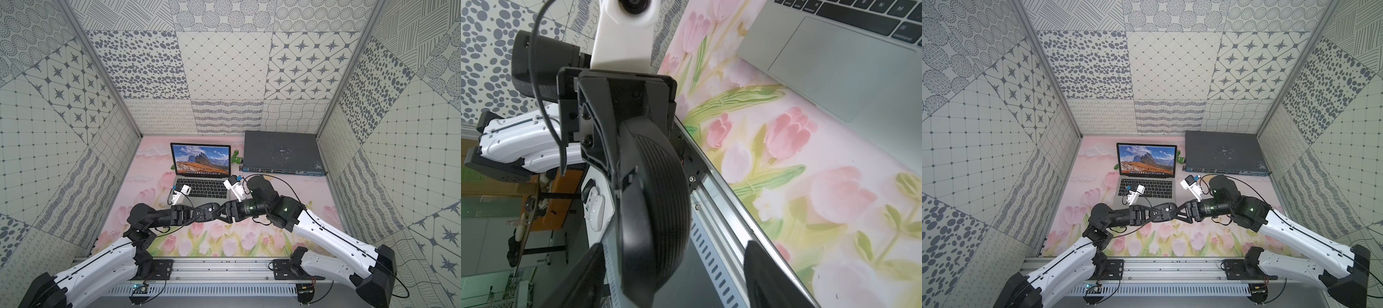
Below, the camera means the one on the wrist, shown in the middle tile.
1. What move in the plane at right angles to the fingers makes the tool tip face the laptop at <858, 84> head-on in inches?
Right: 8.4 inches; up: 0.9 inches
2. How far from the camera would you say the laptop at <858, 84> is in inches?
About 9.7 inches
